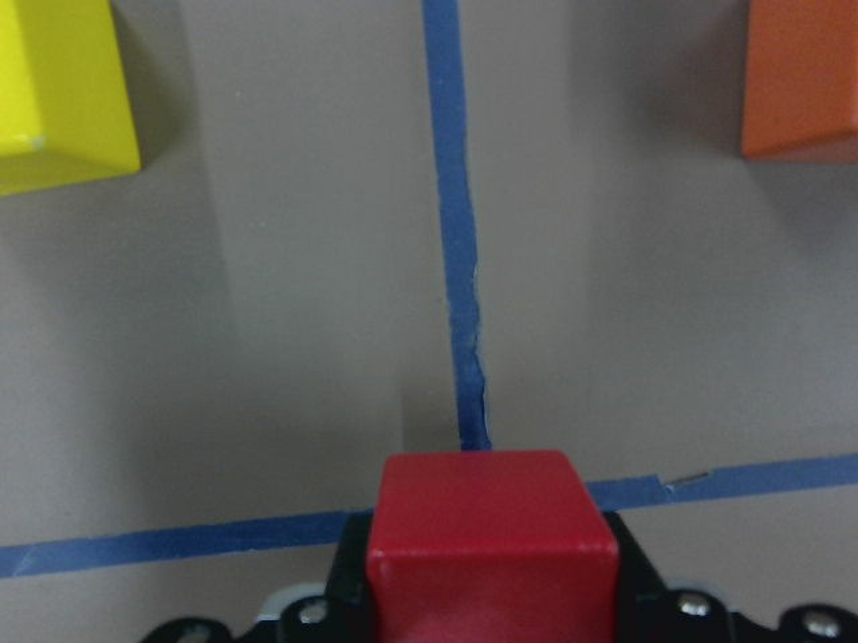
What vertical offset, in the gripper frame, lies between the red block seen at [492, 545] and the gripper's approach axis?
0.012 metres up

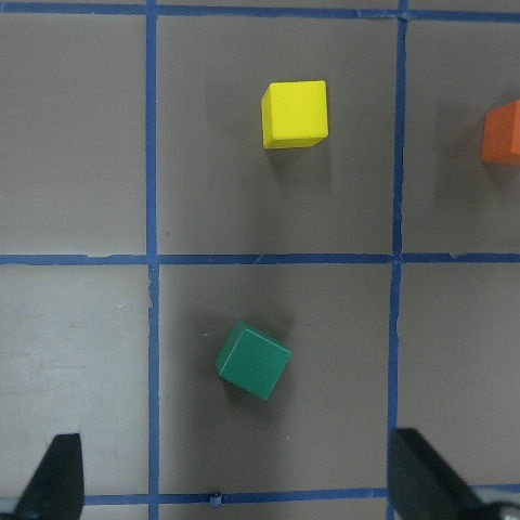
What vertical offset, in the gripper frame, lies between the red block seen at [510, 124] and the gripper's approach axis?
0.148 metres up

